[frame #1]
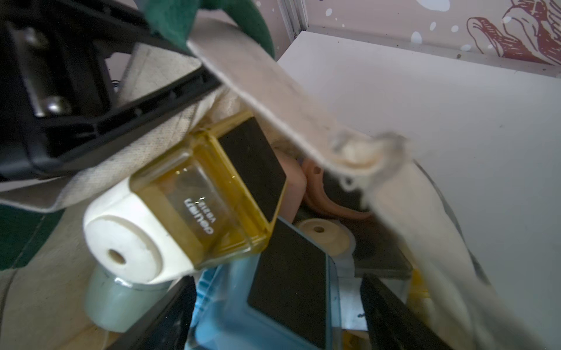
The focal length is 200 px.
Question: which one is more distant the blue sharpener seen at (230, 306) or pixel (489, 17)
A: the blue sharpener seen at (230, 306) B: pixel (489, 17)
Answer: B

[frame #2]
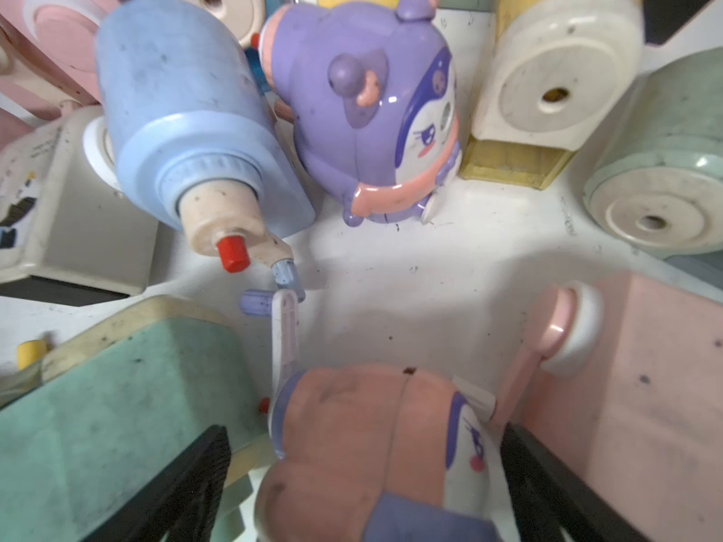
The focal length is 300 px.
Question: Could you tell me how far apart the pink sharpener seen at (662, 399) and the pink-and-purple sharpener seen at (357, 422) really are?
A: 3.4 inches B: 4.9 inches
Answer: A

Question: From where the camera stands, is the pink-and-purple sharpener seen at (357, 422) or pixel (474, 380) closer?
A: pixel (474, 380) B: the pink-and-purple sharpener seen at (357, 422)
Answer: B

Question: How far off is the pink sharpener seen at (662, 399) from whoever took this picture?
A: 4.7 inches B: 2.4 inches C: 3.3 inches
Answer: C

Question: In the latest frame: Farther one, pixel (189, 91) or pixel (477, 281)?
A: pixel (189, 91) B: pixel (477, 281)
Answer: B

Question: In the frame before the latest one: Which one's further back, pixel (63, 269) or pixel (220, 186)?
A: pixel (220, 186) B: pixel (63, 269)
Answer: B

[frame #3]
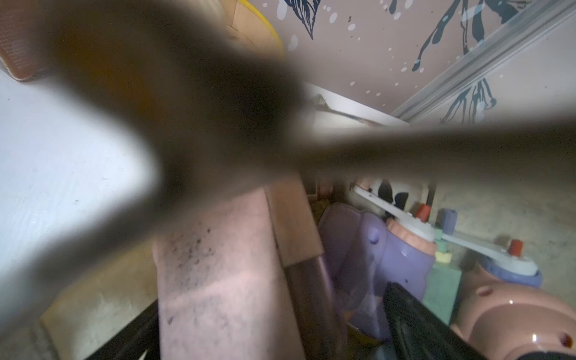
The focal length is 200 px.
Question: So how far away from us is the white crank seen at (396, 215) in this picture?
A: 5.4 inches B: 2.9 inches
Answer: A

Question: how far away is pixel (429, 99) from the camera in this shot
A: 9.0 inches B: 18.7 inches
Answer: B

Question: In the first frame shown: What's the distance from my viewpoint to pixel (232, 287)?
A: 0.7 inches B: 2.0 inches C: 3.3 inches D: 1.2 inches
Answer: C

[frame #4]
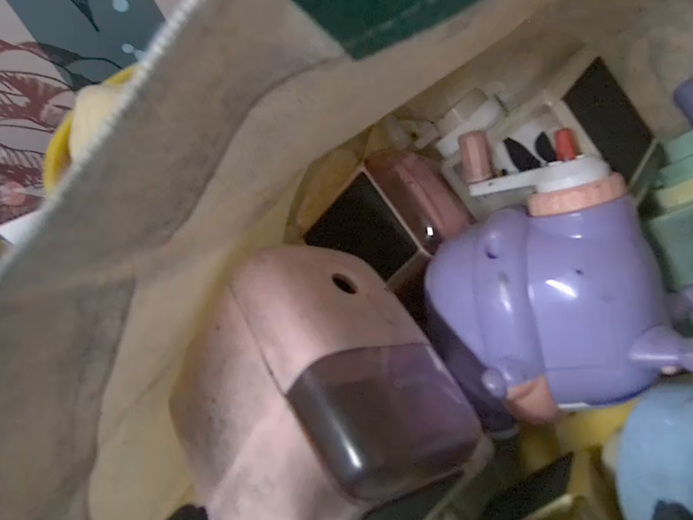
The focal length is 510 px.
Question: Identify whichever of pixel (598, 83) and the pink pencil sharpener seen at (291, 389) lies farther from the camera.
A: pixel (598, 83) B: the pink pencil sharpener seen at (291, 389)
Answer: A

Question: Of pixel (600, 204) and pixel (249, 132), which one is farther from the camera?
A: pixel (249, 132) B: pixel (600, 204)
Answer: B

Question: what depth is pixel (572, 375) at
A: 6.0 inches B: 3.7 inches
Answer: A

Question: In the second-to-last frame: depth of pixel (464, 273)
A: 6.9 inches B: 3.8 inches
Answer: A

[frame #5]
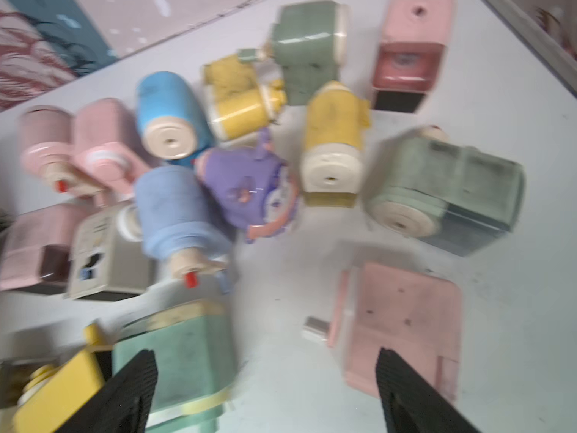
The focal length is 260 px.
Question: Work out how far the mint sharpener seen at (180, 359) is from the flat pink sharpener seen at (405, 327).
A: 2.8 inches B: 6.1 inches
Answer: B

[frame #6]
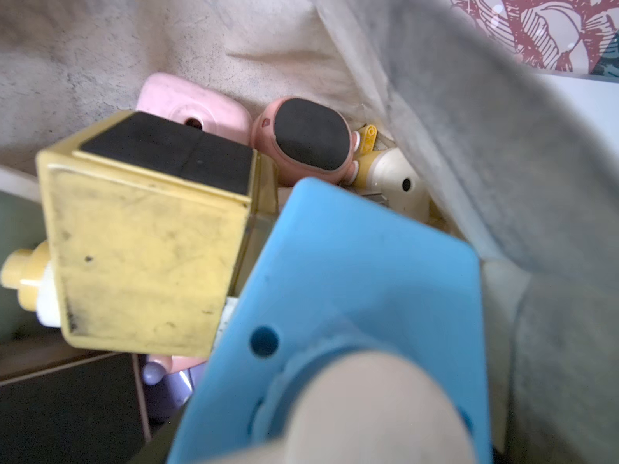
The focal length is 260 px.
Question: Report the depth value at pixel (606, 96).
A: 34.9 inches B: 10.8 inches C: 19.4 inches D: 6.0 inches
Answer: B

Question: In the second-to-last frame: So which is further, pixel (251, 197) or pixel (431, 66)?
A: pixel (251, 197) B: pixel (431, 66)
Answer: B

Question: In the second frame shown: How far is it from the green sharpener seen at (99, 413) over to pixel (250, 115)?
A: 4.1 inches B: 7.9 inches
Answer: A

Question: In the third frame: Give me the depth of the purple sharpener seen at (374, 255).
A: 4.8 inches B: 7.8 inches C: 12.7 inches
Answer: A

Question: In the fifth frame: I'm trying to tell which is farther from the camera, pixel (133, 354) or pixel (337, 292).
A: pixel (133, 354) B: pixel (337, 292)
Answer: B

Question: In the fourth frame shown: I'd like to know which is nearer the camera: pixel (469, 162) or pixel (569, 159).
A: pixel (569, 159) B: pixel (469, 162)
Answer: A

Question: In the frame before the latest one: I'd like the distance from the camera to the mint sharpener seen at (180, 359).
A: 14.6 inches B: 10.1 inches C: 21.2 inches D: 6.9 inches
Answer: D

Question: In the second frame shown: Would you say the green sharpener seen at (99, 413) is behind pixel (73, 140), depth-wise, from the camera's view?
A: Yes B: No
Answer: B

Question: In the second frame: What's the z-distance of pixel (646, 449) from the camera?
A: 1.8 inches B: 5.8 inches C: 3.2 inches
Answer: C

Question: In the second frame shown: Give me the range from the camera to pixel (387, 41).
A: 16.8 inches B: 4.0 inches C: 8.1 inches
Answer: B

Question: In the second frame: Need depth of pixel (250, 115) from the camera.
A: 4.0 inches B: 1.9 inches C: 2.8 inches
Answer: A

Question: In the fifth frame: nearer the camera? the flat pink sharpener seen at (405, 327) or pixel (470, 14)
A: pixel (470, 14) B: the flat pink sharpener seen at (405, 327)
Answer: B

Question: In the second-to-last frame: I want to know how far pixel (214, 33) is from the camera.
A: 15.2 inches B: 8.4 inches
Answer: A

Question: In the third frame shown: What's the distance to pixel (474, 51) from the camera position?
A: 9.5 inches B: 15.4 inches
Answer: B

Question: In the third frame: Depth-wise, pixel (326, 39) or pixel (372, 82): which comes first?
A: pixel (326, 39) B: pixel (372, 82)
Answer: A

